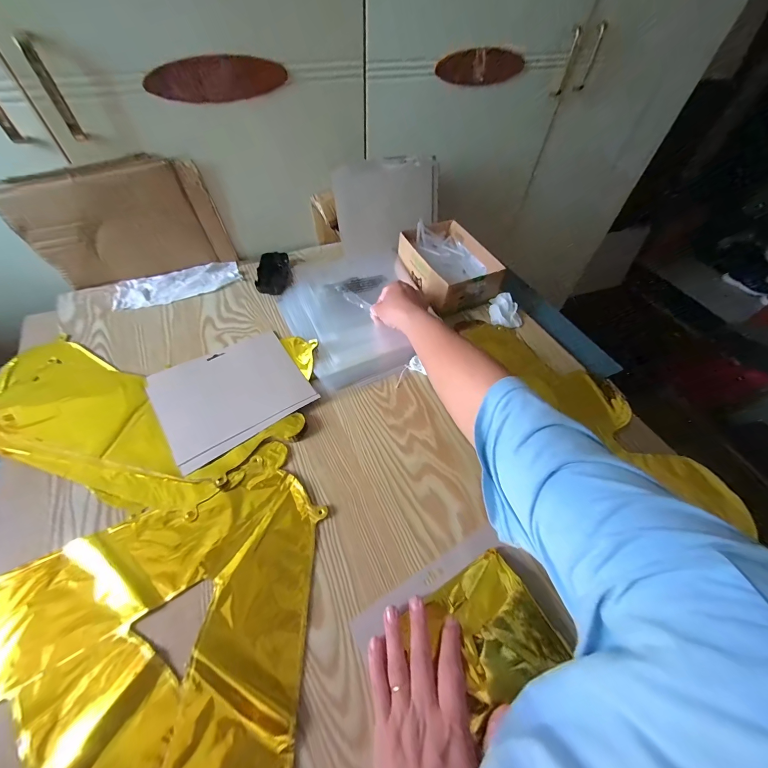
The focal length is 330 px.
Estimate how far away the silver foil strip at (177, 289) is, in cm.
60.2
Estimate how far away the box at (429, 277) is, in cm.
62.7
